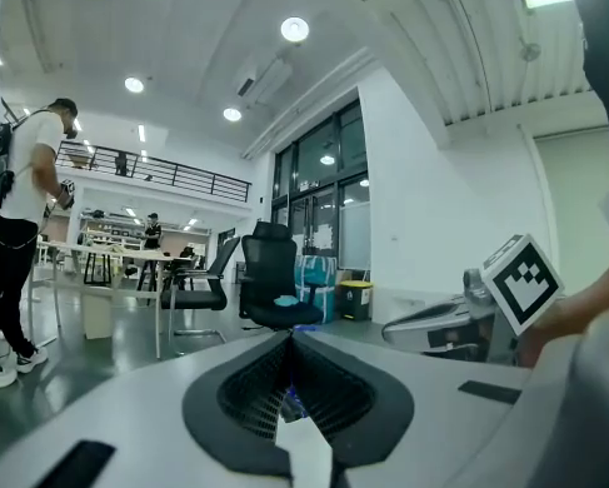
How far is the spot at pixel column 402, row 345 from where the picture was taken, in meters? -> 0.185
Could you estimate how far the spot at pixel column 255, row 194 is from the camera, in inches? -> 231.0
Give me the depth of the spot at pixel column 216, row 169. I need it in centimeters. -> 551.1
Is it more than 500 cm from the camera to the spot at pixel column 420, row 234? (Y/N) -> N
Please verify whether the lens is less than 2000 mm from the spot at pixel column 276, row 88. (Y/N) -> N
